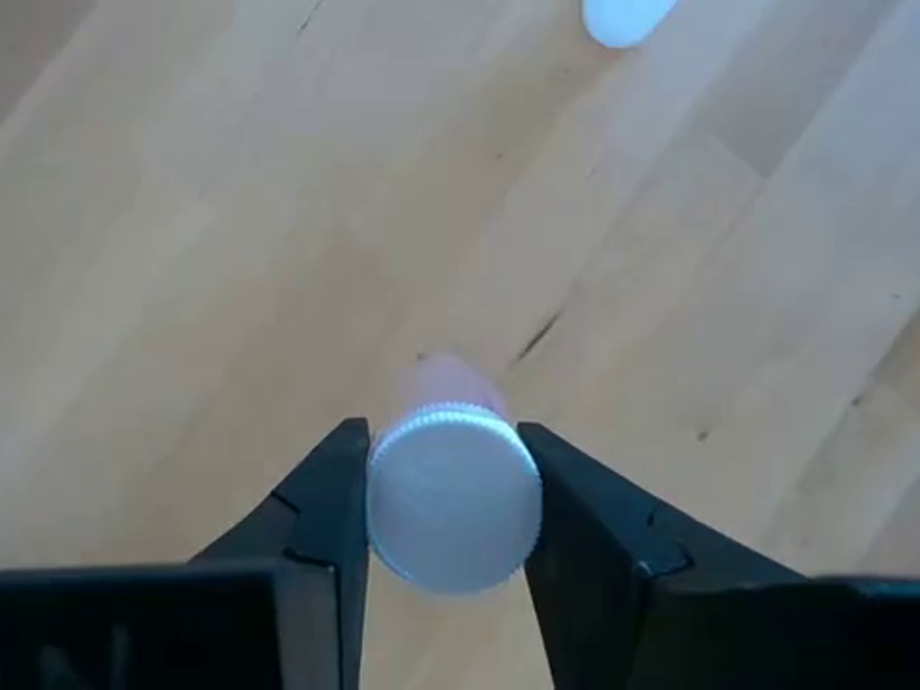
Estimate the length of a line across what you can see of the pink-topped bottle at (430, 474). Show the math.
Actual span ~ 2.4 cm
Opposite edges: (368, 474), (539, 474)
Span in the image = 539 - 368 = 171 px
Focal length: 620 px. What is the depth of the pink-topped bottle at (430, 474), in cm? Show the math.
Depth = focal length * actual span / span in the image = 620 * 2.4 / 171 = 8.7 cm
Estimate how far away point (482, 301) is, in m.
0.278
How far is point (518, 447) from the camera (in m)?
0.090
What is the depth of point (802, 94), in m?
0.288
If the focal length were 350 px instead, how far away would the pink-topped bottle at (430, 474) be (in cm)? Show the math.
Depth = focal length * actual span / span in the image = 350 * 2.4 / 171 = 4.9 cm
